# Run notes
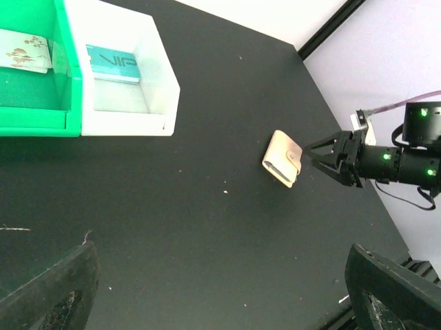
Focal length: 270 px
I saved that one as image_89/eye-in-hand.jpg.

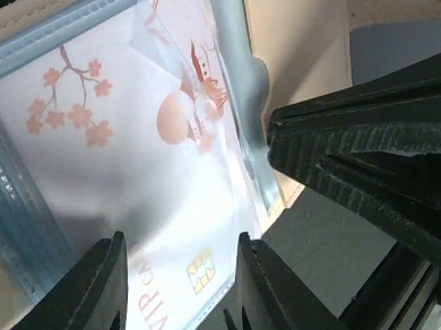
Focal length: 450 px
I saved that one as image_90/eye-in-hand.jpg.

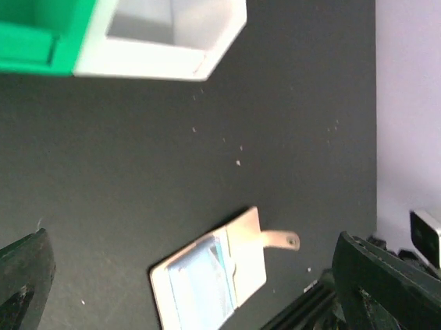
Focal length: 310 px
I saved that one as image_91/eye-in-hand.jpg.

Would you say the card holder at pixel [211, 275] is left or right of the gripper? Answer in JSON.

{"result": "right"}

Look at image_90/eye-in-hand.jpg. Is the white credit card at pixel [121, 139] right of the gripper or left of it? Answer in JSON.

{"result": "left"}

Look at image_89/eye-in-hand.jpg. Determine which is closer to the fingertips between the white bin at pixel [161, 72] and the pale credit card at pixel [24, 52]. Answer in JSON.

{"result": "white bin"}

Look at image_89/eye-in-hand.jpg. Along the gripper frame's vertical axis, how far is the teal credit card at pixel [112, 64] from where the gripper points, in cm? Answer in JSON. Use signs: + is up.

{"up_cm": 3.7}

